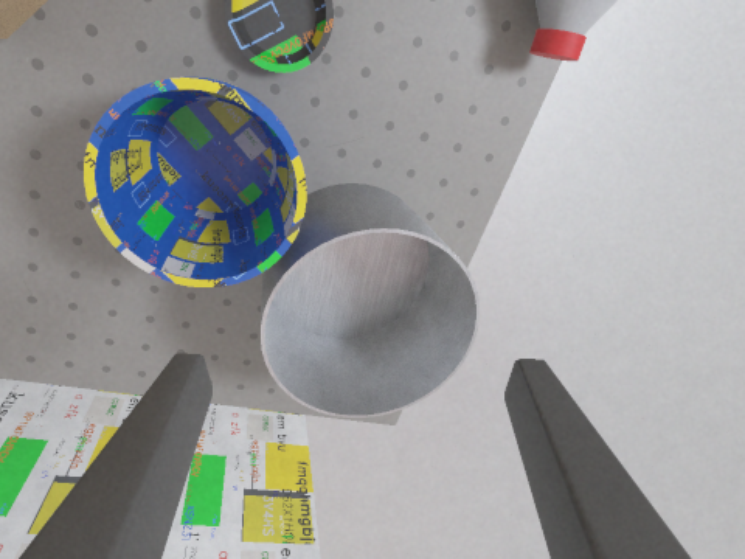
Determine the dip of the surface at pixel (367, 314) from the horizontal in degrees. 0°.
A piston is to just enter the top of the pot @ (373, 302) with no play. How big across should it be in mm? 132 mm.
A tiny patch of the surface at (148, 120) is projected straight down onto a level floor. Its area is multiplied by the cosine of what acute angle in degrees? 78°.
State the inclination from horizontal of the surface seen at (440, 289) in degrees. 90°.
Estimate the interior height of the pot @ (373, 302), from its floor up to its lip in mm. 91 mm.
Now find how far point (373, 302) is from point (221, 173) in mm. 156 mm.
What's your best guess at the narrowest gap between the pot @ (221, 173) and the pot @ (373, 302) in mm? 5 mm.
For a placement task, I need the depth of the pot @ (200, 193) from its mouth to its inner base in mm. 82 mm.
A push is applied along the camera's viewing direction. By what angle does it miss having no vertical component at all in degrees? 60°.
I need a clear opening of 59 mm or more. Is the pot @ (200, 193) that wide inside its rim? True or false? True.
